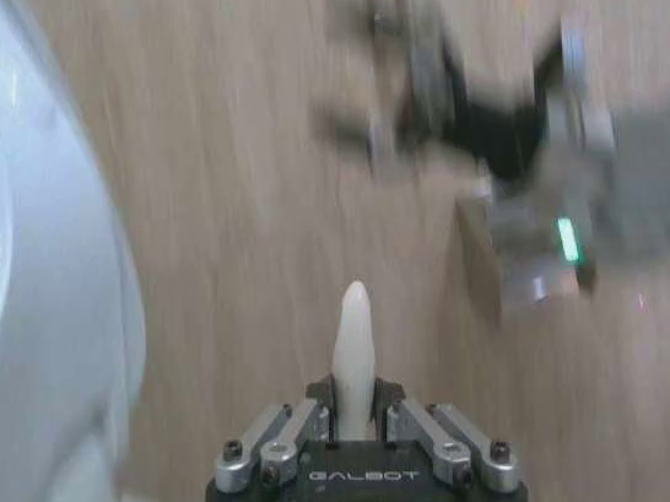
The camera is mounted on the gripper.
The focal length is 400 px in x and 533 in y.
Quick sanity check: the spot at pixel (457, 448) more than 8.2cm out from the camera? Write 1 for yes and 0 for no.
1

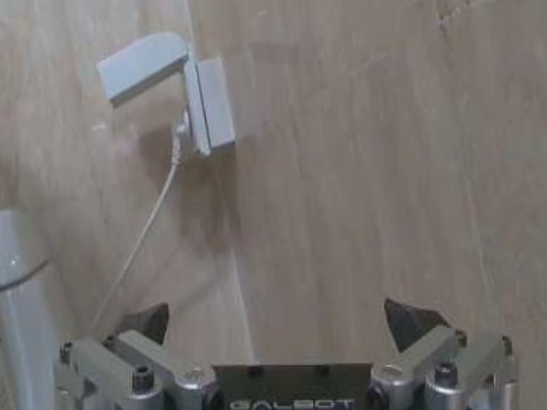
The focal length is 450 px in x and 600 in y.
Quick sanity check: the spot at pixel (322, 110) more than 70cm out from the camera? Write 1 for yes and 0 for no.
0

